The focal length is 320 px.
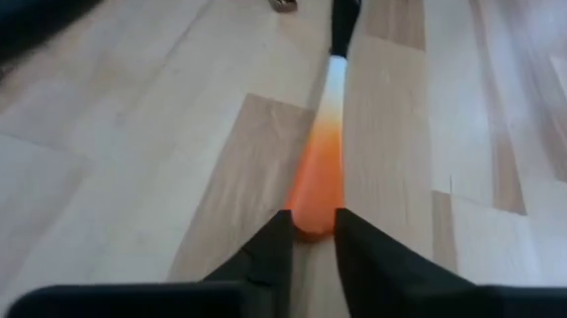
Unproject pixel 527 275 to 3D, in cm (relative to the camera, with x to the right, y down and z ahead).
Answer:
(9.8, 4.7, 12.4)

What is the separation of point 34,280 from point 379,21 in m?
0.22

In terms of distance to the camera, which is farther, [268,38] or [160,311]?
[268,38]

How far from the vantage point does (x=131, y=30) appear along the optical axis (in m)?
0.17

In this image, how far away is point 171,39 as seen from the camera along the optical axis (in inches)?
6.70

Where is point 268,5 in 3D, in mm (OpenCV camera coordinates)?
(-9, -95, 201)

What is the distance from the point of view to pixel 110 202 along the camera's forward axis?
0.381 feet

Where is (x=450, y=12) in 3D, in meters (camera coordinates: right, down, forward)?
(0.121, -0.107, 0.233)

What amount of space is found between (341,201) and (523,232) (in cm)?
8.6

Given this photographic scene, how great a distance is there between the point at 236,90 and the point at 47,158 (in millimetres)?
83

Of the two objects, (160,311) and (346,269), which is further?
(346,269)

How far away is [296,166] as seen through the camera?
0.14m

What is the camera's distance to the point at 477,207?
0.457 ft

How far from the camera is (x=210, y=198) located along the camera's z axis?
12.3cm

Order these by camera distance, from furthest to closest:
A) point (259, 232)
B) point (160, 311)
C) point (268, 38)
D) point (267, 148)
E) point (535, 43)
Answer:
point (535, 43)
point (268, 38)
point (267, 148)
point (259, 232)
point (160, 311)

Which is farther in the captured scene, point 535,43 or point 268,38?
point 535,43

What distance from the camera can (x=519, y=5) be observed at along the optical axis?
25.5cm

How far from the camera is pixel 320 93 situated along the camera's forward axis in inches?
6.49

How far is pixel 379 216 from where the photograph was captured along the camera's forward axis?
130 millimetres

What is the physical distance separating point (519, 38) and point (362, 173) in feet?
0.60

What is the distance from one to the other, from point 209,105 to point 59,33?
0.09 m

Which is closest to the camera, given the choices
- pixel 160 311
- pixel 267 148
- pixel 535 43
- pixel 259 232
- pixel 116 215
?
pixel 160 311

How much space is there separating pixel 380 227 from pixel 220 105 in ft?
0.29
